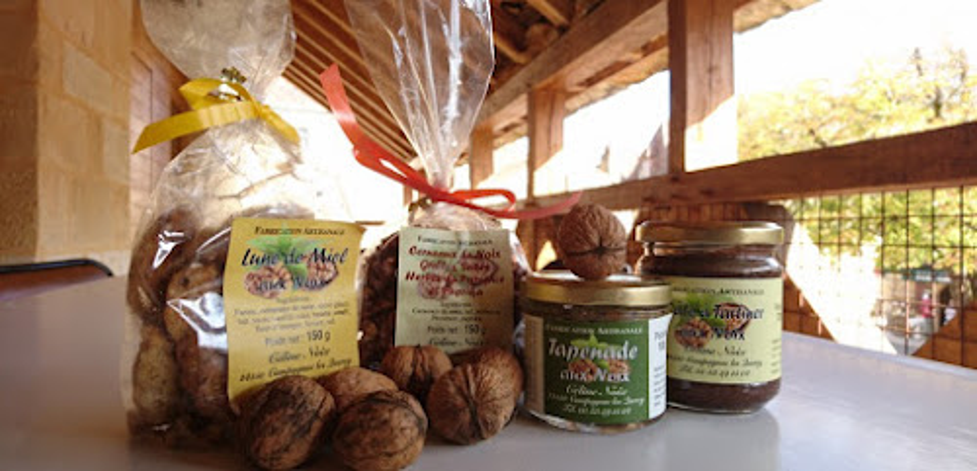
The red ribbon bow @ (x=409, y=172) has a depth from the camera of 39.1 cm.
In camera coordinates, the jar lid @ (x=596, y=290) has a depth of 32.0 cm.
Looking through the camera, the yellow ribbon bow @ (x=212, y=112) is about 33.6 cm away.
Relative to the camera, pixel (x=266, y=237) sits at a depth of 32.3 cm.
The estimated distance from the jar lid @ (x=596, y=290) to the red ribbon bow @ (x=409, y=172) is 12.8 cm.
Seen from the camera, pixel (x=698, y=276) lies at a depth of 34.8 cm.
